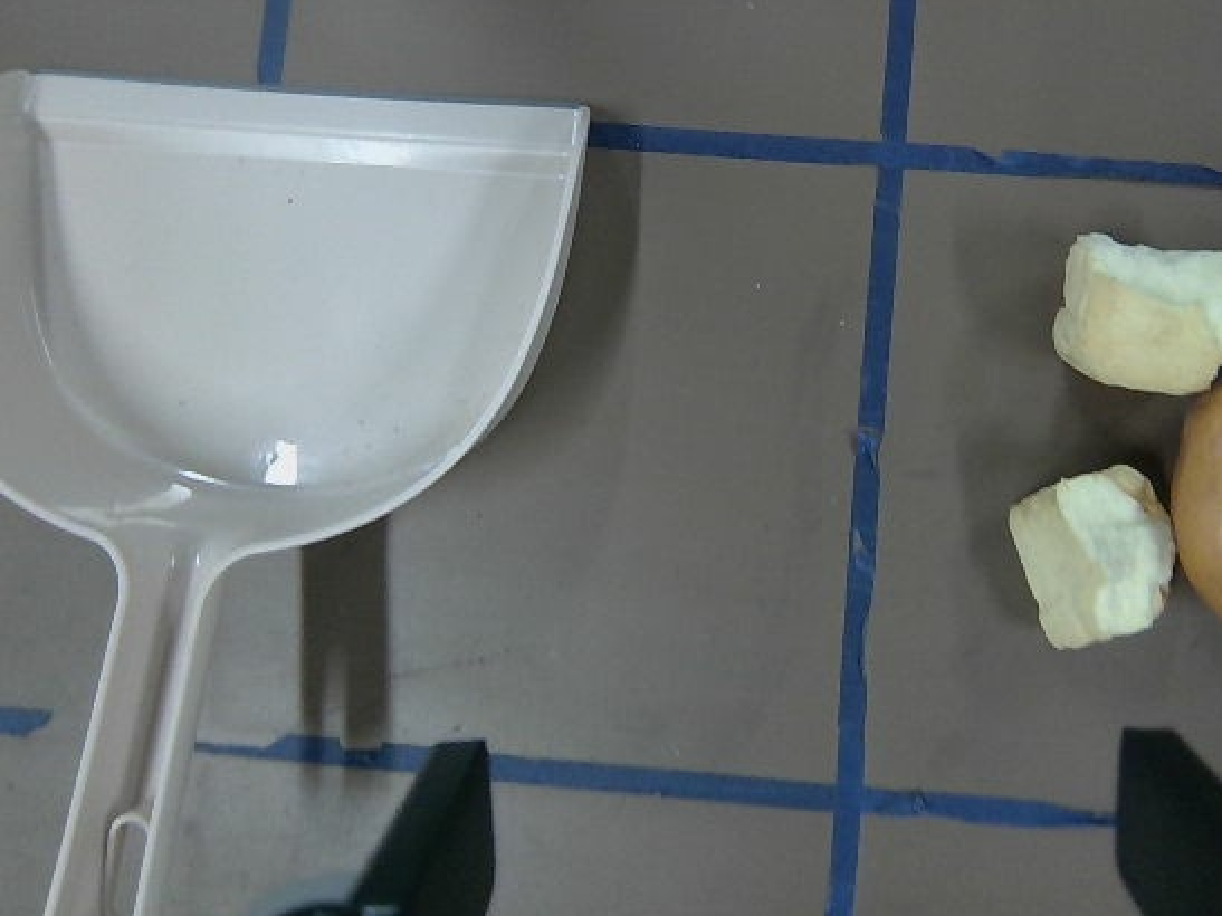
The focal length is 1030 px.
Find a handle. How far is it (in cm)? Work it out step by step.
Position in the image: (137, 754)
Edges: (90, 722), (194, 741)
Apparent span = sqrt((194 - 90)**2 + (741 - 722)**2) = 106 px
Real span ~ 3.0 cm
Distance from the camera = focal length * real span / apparent span = 1030 * 3.0 / 106 = 29.2 cm
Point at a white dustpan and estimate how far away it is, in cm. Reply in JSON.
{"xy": [275, 300], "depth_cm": 37.5}
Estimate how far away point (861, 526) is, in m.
0.366
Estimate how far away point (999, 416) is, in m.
0.369
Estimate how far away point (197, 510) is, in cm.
35.5
